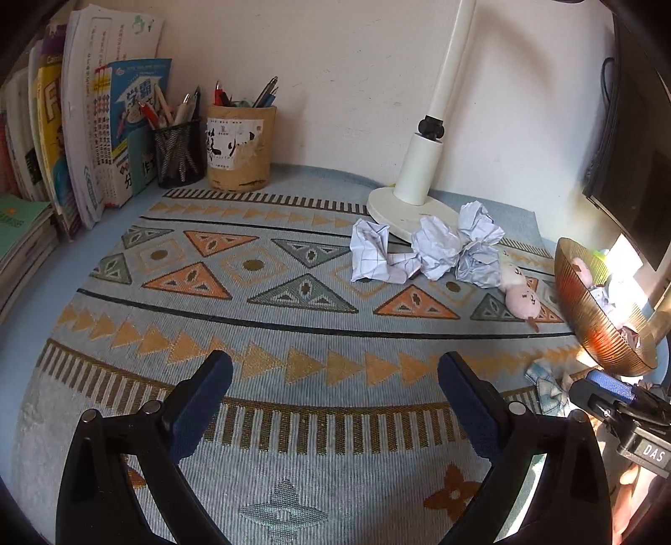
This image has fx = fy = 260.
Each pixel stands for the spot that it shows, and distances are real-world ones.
point (244, 380) to point (342, 369) dist	0.064 m.
point (228, 175) to point (287, 146) dist	0.119 m.
point (481, 145) to point (439, 169) dist	0.095 m.
